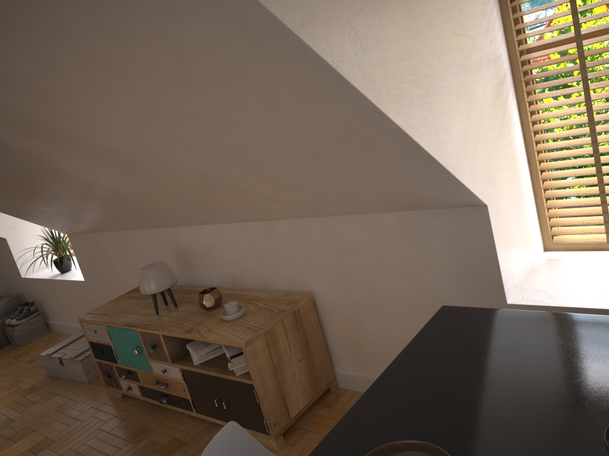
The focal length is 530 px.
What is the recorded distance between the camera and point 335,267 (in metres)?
2.89

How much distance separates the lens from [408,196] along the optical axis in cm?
231

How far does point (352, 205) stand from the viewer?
101 inches

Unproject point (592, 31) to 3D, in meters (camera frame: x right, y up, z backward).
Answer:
(1.24, 0.75, -2.27)

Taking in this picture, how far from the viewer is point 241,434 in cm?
159

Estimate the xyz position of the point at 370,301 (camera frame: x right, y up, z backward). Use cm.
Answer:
(35, -51, -282)

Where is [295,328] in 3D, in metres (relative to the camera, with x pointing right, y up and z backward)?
(-0.05, -0.68, -2.92)

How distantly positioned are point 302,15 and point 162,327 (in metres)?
2.30

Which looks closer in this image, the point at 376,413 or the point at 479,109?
the point at 376,413

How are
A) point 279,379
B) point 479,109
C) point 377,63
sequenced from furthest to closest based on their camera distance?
point 279,379
point 479,109
point 377,63

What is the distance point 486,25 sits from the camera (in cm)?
237

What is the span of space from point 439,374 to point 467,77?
1.27 metres

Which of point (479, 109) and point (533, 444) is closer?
point (533, 444)

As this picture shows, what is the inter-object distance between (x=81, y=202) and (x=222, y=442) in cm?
245

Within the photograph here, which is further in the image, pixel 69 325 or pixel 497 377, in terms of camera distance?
pixel 69 325

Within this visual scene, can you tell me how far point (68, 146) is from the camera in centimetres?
251

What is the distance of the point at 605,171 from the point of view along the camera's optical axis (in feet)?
7.94

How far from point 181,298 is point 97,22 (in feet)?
7.86

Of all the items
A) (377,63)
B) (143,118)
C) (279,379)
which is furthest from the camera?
(279,379)

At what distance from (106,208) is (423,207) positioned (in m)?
2.20

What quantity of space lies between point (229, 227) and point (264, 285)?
1.41 ft

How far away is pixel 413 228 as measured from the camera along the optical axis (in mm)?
2502

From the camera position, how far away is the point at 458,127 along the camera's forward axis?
207 cm
